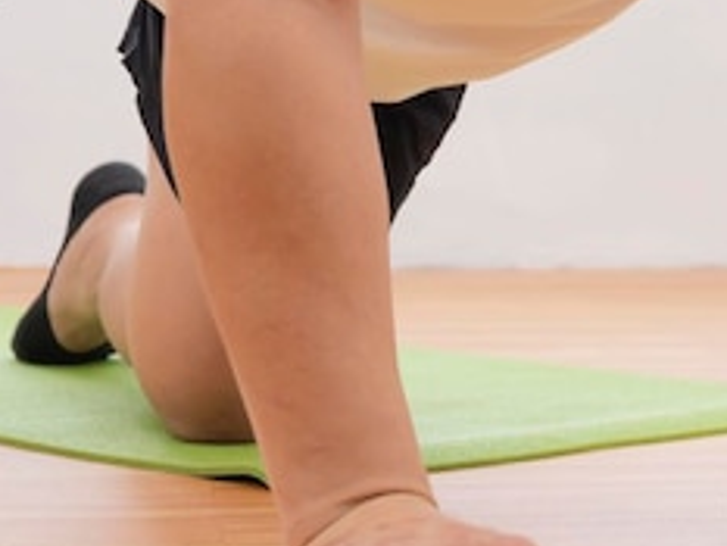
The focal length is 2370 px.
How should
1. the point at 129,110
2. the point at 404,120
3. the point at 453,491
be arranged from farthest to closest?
the point at 129,110 > the point at 404,120 > the point at 453,491

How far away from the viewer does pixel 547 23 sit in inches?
54.0

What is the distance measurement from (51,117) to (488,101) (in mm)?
663

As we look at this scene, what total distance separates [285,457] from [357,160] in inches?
4.7

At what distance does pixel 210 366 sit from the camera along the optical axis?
62.5 inches

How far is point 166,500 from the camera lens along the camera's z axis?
4.45 feet

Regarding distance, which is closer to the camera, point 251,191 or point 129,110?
point 251,191

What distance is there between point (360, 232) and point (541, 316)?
186 centimetres

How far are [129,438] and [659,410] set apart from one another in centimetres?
40

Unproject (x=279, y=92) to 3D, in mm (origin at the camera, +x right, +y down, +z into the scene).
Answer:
(-32, -69, 907)

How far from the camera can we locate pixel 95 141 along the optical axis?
11.6 ft

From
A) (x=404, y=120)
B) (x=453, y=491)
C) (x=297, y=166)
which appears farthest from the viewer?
(x=404, y=120)

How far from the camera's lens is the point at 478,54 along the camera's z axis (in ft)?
4.56

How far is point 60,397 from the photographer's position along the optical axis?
185 cm

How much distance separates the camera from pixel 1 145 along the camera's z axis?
352 centimetres

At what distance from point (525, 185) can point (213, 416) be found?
208 cm

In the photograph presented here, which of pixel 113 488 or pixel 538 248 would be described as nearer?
pixel 113 488

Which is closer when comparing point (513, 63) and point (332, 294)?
point (332, 294)

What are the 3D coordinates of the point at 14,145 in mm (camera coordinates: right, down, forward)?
(-518, -190, 3524)

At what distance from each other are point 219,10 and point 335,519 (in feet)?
0.66

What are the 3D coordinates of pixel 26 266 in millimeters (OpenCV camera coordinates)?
(-496, -10, 3509)

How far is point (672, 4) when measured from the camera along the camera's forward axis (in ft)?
12.0

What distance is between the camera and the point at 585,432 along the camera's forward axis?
163cm
